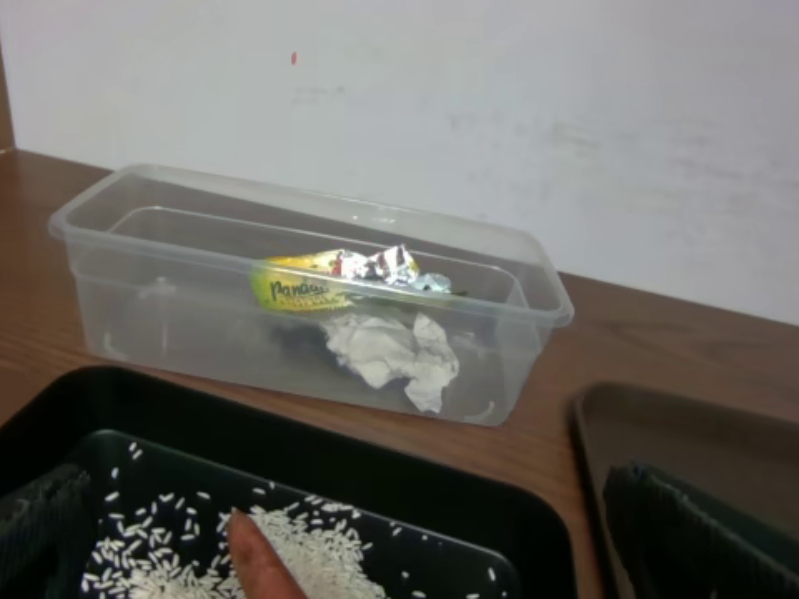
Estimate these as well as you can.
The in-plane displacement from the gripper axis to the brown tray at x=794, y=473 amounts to 30.9 cm to the right and 19.8 cm down.
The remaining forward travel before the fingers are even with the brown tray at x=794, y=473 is 21.0 cm.
